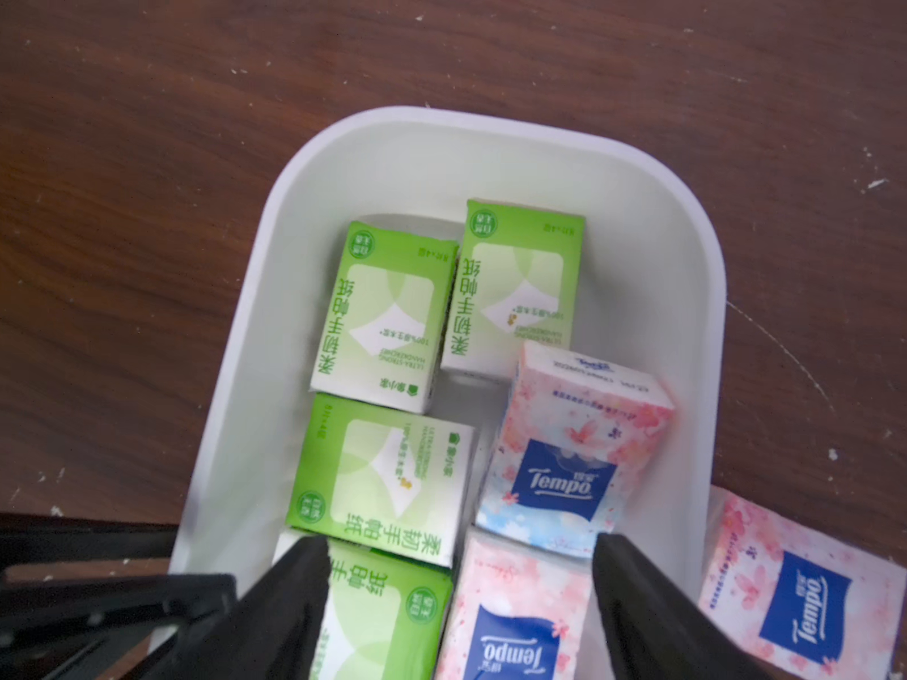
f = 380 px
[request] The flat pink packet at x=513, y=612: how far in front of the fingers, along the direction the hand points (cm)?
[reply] Approximately 2.8 centimetres
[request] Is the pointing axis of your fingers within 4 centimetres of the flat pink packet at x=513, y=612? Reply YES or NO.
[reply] NO
